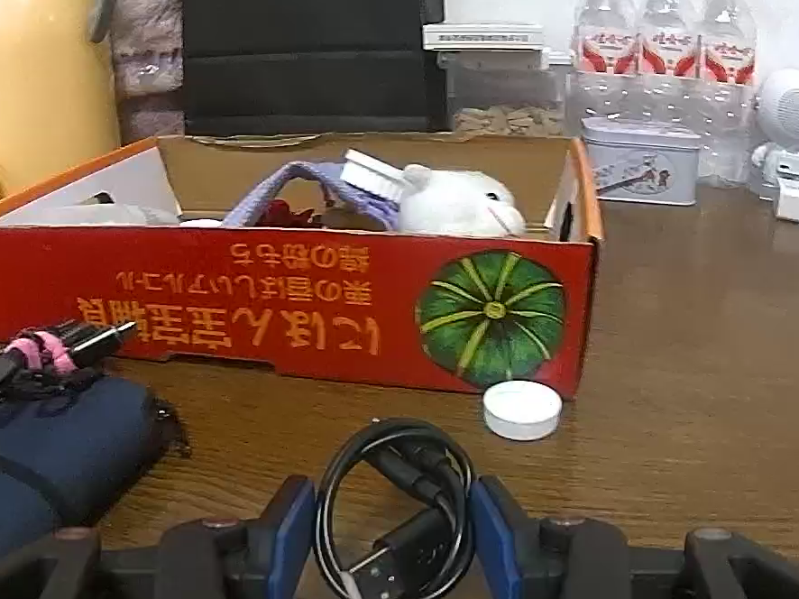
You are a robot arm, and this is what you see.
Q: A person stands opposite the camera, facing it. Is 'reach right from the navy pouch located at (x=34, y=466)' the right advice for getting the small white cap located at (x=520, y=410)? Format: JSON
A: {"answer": "no"}
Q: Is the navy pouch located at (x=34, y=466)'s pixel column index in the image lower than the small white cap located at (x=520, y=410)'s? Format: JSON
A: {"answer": "yes"}
